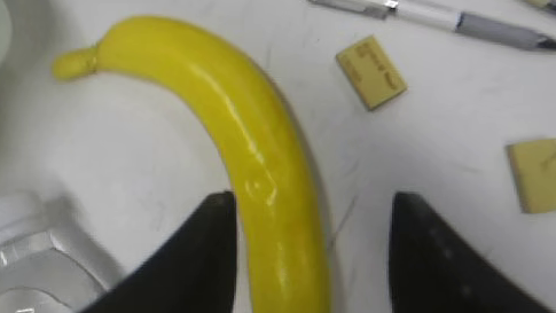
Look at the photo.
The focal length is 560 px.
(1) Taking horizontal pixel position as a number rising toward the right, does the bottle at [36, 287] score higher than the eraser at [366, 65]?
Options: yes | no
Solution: no
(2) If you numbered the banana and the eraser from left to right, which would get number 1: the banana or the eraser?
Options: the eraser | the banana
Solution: the banana
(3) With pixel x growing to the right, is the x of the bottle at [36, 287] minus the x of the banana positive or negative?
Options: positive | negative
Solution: negative
